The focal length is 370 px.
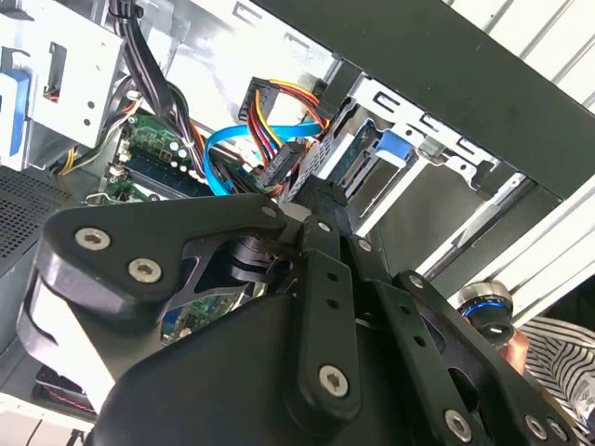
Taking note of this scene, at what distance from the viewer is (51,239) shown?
6.6 cm

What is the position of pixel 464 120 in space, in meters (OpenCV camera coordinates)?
(0.074, -0.044, 0.160)

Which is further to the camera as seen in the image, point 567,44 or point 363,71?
point 567,44

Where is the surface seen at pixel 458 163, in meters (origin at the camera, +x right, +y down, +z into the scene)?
(0.084, -0.030, 0.189)

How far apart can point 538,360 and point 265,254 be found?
0.79 meters

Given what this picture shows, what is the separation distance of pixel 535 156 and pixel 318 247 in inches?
4.89

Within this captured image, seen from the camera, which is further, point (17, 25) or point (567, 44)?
point (567, 44)

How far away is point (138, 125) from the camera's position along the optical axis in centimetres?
33.7

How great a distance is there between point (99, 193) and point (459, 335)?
35.2 centimetres

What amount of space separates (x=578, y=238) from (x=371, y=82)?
37.9cm

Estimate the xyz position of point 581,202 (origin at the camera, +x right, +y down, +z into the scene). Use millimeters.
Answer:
(296, -20, 377)

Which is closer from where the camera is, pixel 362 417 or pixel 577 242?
pixel 362 417

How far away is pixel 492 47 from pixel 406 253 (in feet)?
0.55

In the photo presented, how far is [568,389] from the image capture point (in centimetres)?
63.8

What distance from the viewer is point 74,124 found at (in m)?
0.18

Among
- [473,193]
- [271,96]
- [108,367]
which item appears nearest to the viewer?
[108,367]

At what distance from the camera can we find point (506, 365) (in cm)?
9.5

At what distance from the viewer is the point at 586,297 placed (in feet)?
2.14

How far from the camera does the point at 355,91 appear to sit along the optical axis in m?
0.16

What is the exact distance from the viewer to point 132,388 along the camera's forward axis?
0.179ft

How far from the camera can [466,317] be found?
17.35 inches

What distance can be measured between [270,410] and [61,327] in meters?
0.04

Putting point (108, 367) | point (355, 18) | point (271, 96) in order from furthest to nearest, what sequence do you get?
point (271, 96) → point (355, 18) → point (108, 367)
